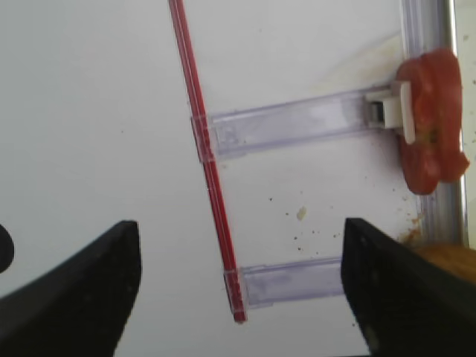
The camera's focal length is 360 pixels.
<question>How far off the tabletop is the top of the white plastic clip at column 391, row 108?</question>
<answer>Roughly 5.0 centimeters</answer>
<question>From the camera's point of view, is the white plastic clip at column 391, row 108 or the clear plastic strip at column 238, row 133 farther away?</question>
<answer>The clear plastic strip</answer>
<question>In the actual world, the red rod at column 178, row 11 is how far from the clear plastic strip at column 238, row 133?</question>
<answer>Roughly 10.2 centimeters</answer>
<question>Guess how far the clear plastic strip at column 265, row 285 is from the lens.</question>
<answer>Roughly 32.0 centimeters</answer>
